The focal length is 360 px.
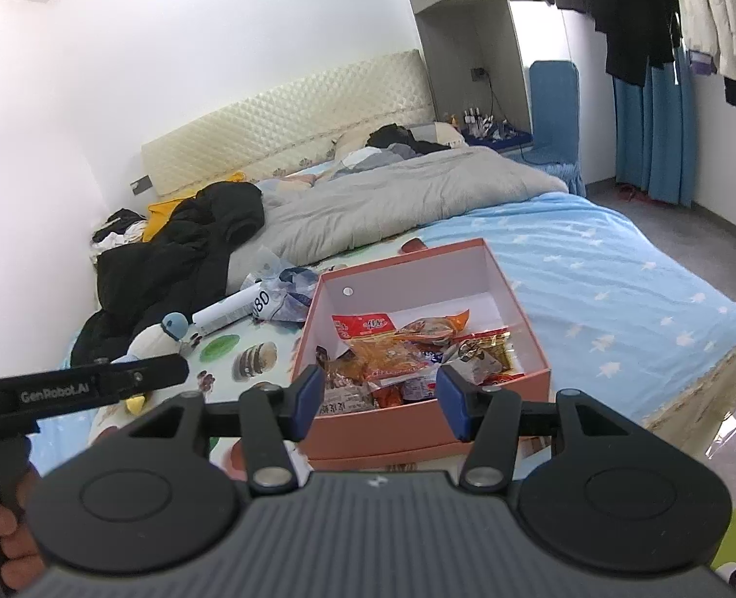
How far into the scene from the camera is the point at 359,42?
5.692ft

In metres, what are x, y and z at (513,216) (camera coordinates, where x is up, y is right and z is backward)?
(0.213, 0.378, -0.866)

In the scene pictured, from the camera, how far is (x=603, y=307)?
0.524 metres

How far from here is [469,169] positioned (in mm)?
1055

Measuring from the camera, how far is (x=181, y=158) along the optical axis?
1.846 meters

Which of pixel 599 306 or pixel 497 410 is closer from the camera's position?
pixel 497 410

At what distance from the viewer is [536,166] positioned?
1.557 m

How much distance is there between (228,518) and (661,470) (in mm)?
77

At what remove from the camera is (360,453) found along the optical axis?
405 mm

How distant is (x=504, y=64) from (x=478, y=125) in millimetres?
435

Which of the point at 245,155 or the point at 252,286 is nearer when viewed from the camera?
the point at 252,286

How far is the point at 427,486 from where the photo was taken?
0.178 ft

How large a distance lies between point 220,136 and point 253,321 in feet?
5.083

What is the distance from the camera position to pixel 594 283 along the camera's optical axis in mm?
584

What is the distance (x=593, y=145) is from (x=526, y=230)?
1.672m

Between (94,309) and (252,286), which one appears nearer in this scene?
(252,286)

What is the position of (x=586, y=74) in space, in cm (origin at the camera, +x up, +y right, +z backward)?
(133.0, 129.1, -153.7)
